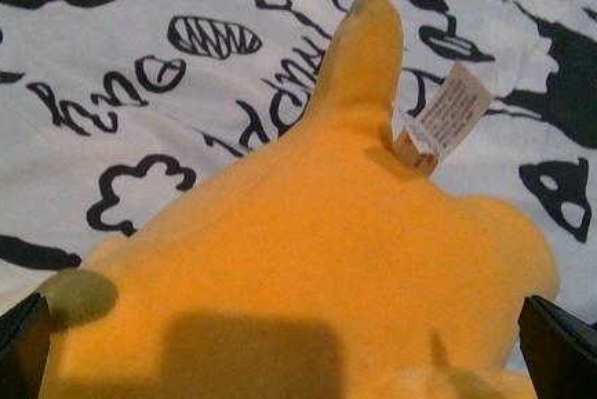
<question>What move in the plane perpendicular to the gripper's axis makes the tool tip face the plush toy at pixel (292, 349) head-on? A rough figure will do. Tell me briefly.</question>
<answer>Roughly 1 centimetre right and 3 centimetres down.</answer>
<question>quick check: the pale paper tag left or right of the tool tip
Tell me briefly.</question>
<answer>Right, judging by the image.</answer>
<question>How deep is the plush toy at pixel (292, 349) relative to the fingertips, in the gripper's pointing direction? A rough figure will do. Tell me briefly.</question>
<answer>Estimated 2 centimetres.</answer>
<question>How far into the scene is the pale paper tag, counting from the camera? A rough figure will do. Tell me briefly.</question>
<answer>Roughly 20 centimetres from the viewpoint.</answer>
